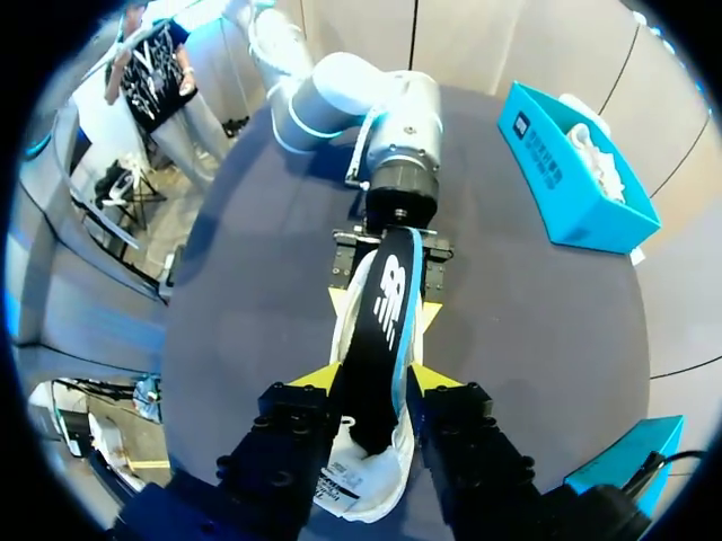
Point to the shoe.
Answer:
(367, 479)

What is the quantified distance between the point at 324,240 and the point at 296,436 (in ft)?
0.931

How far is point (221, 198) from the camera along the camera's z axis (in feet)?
1.174

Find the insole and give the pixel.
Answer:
[382, 321]

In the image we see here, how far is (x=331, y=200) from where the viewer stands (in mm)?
350

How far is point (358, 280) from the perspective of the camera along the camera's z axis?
0.203 m

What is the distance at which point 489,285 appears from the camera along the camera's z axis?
11.82 inches

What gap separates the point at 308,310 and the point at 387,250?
15.7 cm

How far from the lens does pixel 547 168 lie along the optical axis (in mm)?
311

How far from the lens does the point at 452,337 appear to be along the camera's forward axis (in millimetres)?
275

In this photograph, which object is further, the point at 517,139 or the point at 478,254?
the point at 517,139

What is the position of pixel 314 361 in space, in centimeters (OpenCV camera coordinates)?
(-7.4, 10.0, 26.2)

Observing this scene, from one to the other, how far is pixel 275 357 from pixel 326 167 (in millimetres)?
317

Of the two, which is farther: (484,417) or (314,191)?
(314,191)

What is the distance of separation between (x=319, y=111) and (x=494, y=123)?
481mm

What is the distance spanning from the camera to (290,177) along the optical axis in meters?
0.370

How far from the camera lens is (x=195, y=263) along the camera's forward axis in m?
0.309

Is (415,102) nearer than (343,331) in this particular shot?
No

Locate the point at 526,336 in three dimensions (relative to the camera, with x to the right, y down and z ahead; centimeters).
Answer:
(20.4, 8.1, 27.3)
